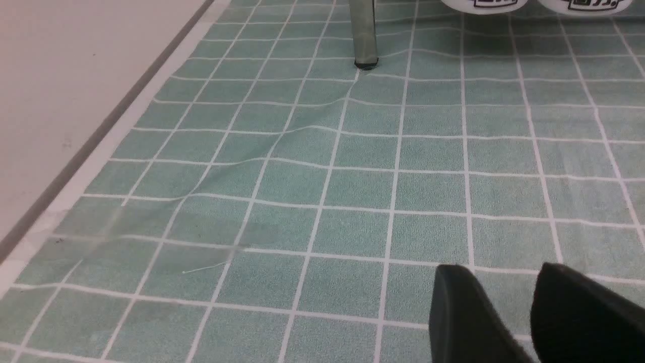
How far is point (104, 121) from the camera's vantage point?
0.416 m

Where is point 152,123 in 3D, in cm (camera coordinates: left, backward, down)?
(15.1, -40.1, -5.6)

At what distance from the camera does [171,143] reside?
1.237ft

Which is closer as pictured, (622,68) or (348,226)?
(348,226)

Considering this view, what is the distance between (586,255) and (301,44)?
0.336m

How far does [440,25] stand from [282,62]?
165 mm

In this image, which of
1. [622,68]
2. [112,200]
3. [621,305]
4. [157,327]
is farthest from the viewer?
[622,68]

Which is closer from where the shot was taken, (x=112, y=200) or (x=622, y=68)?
(x=112, y=200)

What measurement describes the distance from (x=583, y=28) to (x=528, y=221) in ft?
0.847

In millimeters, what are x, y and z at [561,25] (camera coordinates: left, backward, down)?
(-226, -437, -154)

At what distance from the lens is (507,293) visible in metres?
0.243

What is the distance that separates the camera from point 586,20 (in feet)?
1.441

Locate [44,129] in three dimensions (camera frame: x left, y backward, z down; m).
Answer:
(0.254, -0.415, -0.052)

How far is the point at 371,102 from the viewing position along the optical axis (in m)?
0.385

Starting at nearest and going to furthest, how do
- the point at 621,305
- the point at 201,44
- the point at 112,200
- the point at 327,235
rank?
the point at 621,305, the point at 327,235, the point at 112,200, the point at 201,44

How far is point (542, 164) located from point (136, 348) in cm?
27.6

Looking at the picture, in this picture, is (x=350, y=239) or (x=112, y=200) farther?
(x=112, y=200)

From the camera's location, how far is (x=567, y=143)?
0.321 metres

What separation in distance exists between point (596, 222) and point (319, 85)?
0.246 metres

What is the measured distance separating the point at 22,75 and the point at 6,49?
0.066 metres

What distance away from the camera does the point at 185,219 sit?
0.312 m

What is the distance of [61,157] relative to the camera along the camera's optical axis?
0.383 m

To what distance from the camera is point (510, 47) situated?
16.58 inches
